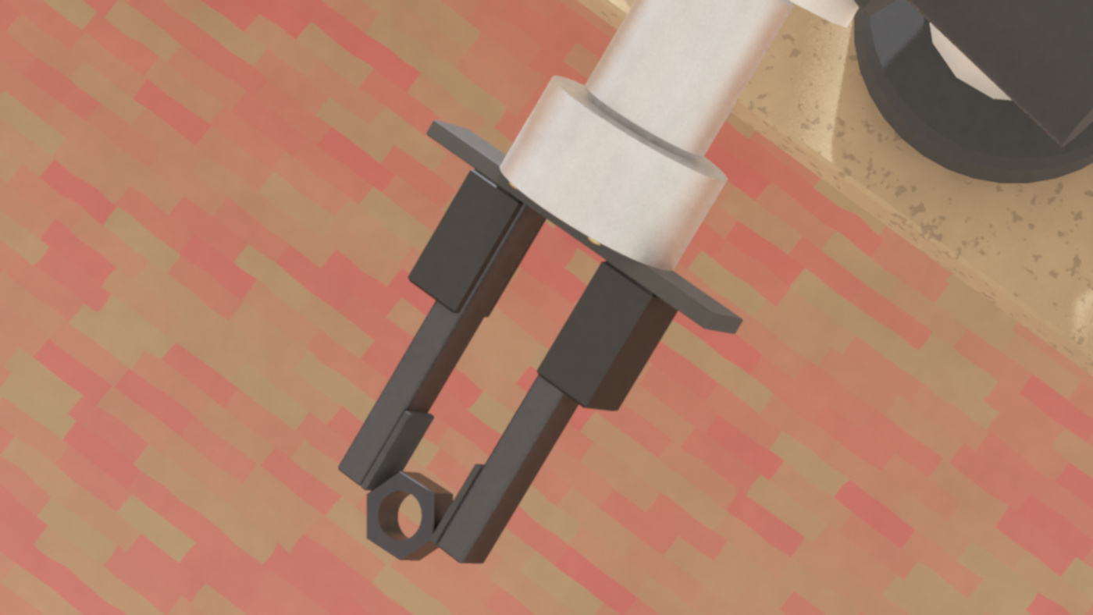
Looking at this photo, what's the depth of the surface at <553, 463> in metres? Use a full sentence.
The surface at <553, 463> sits 2.15 metres from the camera.
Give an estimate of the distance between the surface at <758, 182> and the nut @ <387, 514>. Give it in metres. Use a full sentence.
The actual distance between the surface at <758, 182> and the nut @ <387, 514> is close to 1.15 metres.
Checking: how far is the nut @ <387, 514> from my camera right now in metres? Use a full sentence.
The distance from the camera to the nut @ <387, 514> comes out to 1.06 metres.
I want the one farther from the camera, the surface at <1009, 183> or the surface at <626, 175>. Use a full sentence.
Between the surface at <1009, 183> and the surface at <626, 175>, the more distant from the lens is the surface at <1009, 183>.
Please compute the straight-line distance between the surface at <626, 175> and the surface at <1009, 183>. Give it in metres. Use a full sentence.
The distance separating the surface at <626, 175> and the surface at <1009, 183> is roughly 0.42 metres.
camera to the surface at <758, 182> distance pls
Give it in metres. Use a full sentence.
The surface at <758, 182> is at a depth of 2.19 metres.
